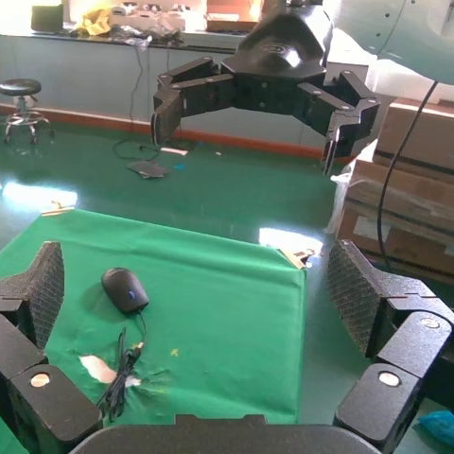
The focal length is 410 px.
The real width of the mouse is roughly 6 centimeters.
